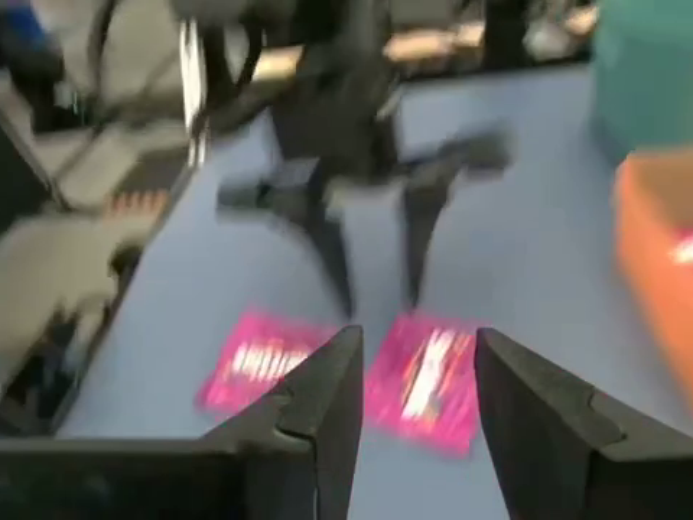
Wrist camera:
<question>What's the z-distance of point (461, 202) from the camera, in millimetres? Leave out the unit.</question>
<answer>390</answer>
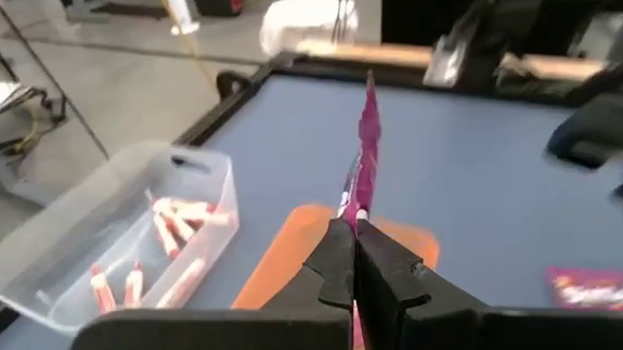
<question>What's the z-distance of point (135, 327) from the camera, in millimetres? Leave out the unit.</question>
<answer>34</answer>
